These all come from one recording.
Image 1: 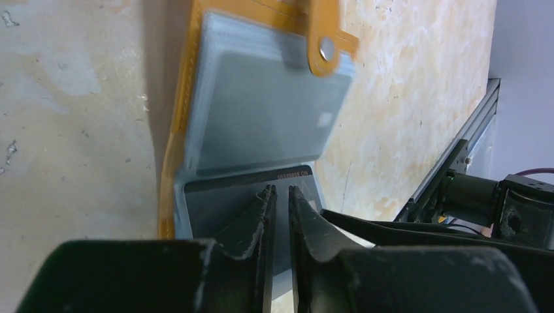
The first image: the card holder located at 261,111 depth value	0.126 m.
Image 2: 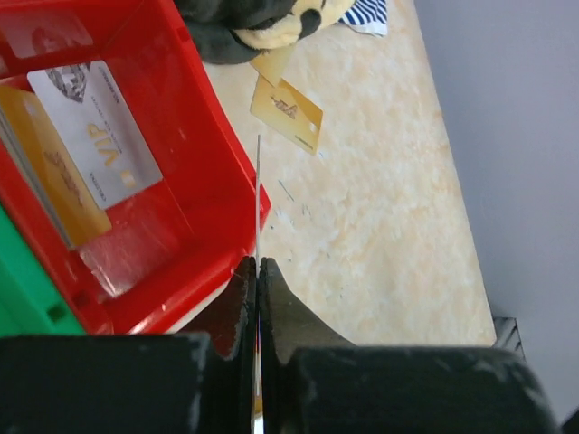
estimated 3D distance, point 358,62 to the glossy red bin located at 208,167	0.307 m.
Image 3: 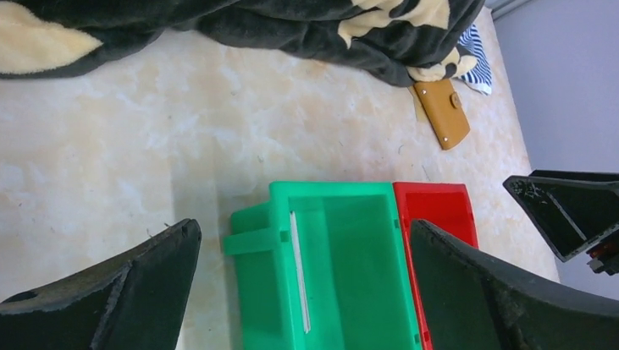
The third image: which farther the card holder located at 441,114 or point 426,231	The card holder located at 441,114.
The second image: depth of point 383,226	0.458 m.
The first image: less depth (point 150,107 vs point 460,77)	Point 150,107.
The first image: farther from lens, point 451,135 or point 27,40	Point 451,135.
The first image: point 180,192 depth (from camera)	0.119 m.
